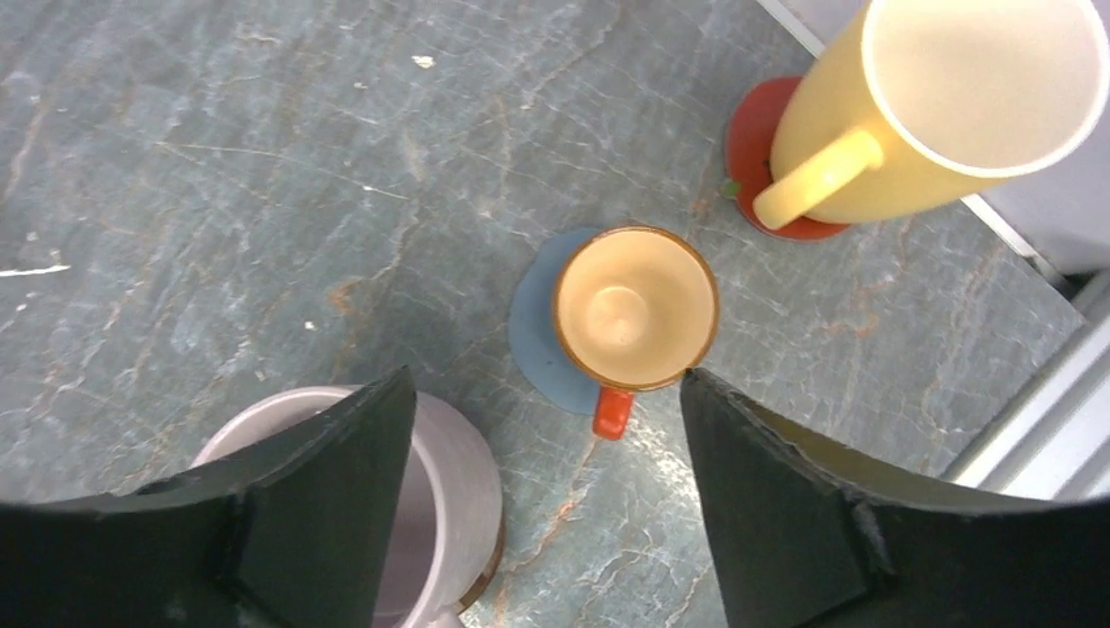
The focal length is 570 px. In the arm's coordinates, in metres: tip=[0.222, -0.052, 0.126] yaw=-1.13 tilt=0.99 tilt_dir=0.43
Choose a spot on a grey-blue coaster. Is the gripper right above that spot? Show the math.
Grey-blue coaster: pixel (545, 365)
Going straight down, the gripper lands at: (544, 376)
Offset right in the image ≈ 0.000 m
Offset up in the image ≈ 0.005 m
Image right, in the arm's axes = (cos(yaw), sin(yaw)) = (cos(-1.13), sin(-1.13)) = (0.427, -0.904)
Image up, in the arm's axes = (-sin(yaw), cos(yaw)) = (0.904, 0.427)
Move = offset right × image right + offset up × image up = 0.000 × (0.427, -0.904) + 0.005 × (0.904, 0.427) = (0.005, 0.002) m
New position = tip + move = (0.222, -0.052) + (0.005, 0.002) = (0.227, -0.050) m
Distance to move = √(0.005² + 0.002²) = 0.005 m
Lined up (within 0.02 m)? 0.005 < 0.02, so yes
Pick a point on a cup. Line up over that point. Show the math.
Cup: pixel (634, 300)
Going straight down, the gripper lands at: (544, 376)
Offset right in the image ≈ 0.043 m
Offset up in the image ≈ 0.036 m
Image right, in the arm's axes = (cos(yaw), sin(yaw)) = (cos(-1.13), sin(-1.13)) = (0.427, -0.904)
Image up, in the arm's axes = (-sin(yaw), cos(yaw)) = (0.904, 0.427)
Move = offset right × image right + offset up × image up = 0.043 × (0.427, -0.904) + 0.036 × (0.904, 0.427) = (0.051, -0.024) m
New position = tip + move = (0.222, -0.052) + (0.051, -0.024) = (0.273, -0.076) m
Distance to move = √(0.051² + (-0.024)²) = 0.056 m
Lined up already (within 0.02 m)? 0.056 ≥ 0.02, so no
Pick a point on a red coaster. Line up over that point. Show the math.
Red coaster: pixel (757, 117)
Going straight down, the gripper lands at: (544, 376)
Offset right in the image ≈ 0.109 m
Offset up in the image ≈ 0.130 m
Image right, in the arm's axes = (cos(yaw), sin(yaw)) = (cos(-1.13), sin(-1.13)) = (0.427, -0.904)
Image up, in the arm's axes = (-sin(yaw), cos(yaw)) = (0.904, 0.427)
Move = offset right × image right + offset up × image up = 0.109 × (0.427, -0.904) + 0.130 × (0.904, 0.427) = (0.164, -0.043) m
New position = tip + move = (0.222, -0.052) + (0.164, -0.043) = (0.386, -0.095) m
Distance to move = √(0.164² + (-0.043)²) = 0.170 m
Lined up already (within 0.02 m)? 0.170 ≥ 0.02, so no
